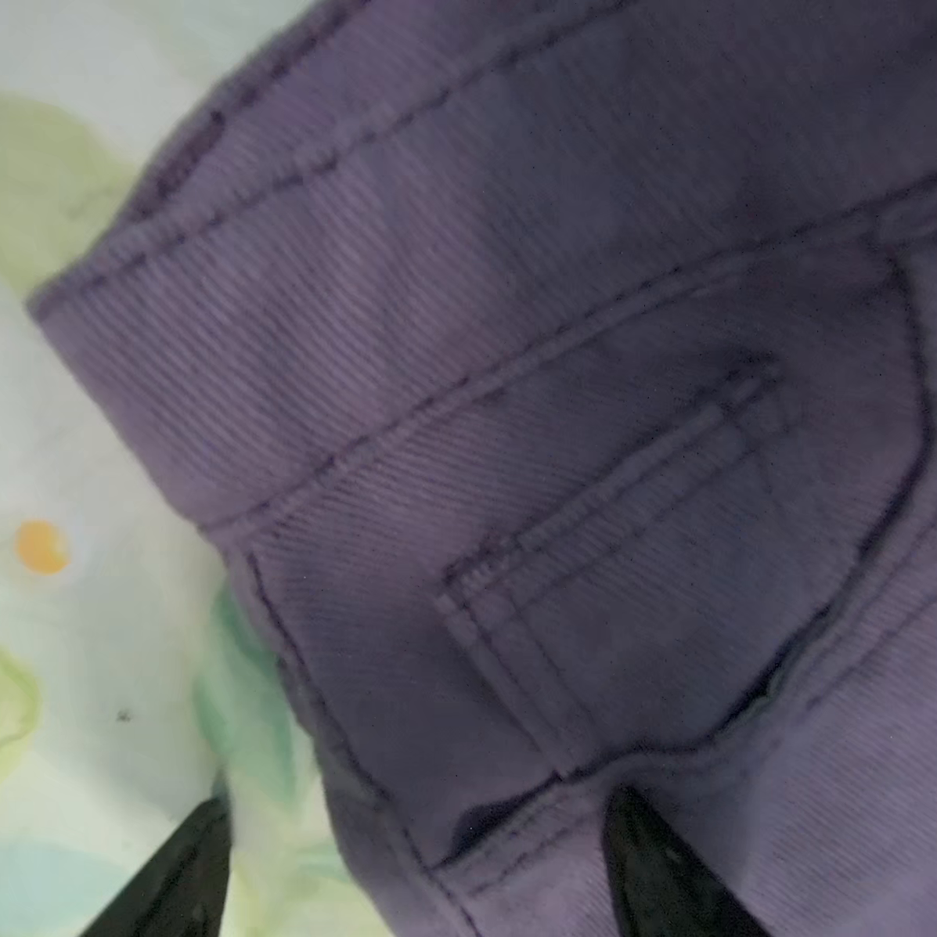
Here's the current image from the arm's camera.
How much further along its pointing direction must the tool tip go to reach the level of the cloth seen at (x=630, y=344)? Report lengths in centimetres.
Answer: 1.1
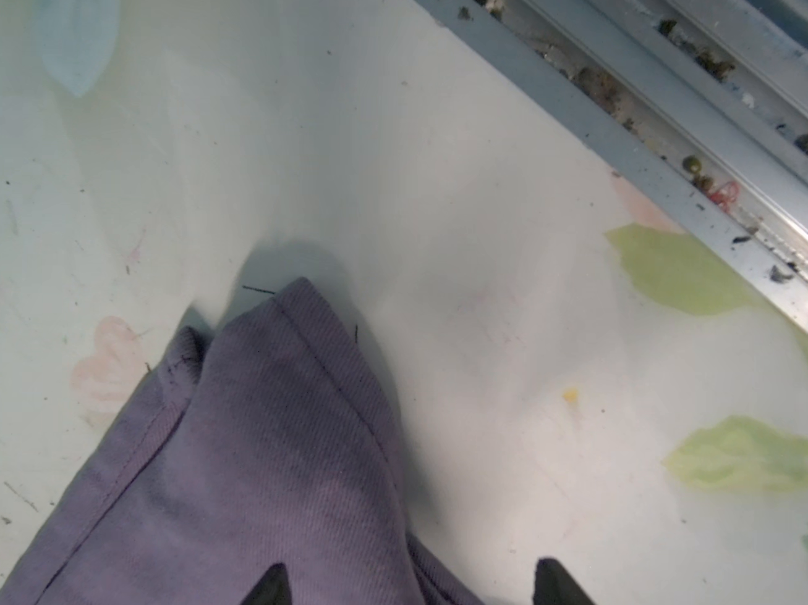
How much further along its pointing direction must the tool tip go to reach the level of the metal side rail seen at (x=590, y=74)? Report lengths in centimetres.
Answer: 9.6
